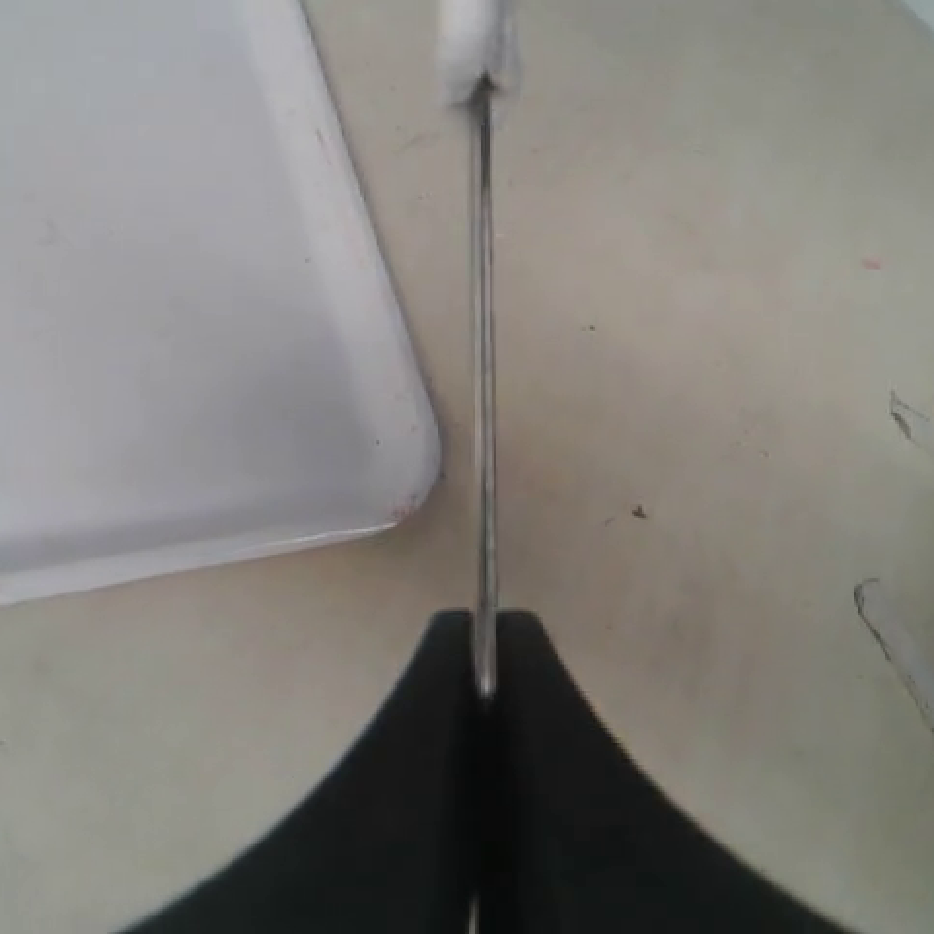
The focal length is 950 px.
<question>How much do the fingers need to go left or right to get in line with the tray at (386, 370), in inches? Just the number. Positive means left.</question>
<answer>+1.2</answer>
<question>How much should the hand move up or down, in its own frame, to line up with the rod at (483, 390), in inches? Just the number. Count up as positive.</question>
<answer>-1.1</answer>
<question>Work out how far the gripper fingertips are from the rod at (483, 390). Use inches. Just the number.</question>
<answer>7.7</answer>
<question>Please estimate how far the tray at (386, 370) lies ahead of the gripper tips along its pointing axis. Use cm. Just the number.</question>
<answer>17.6</answer>
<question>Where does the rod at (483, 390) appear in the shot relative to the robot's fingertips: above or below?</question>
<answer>above</answer>
